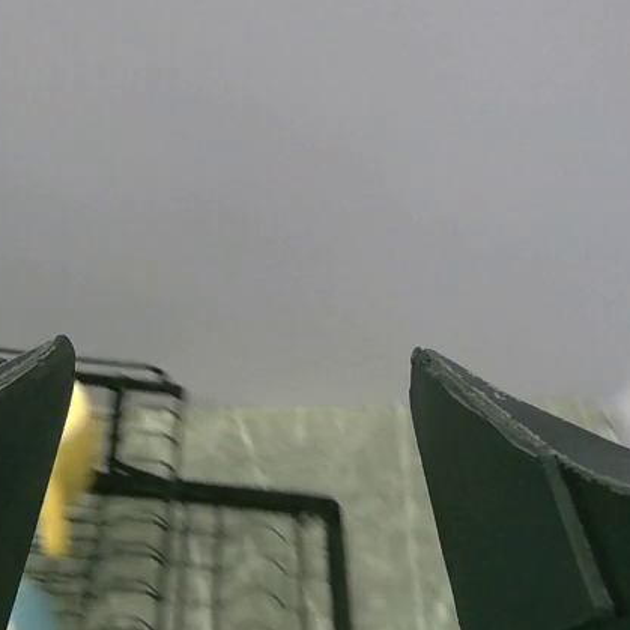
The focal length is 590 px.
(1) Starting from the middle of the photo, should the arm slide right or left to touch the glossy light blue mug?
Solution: left
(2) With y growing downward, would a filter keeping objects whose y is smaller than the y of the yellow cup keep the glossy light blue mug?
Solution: no
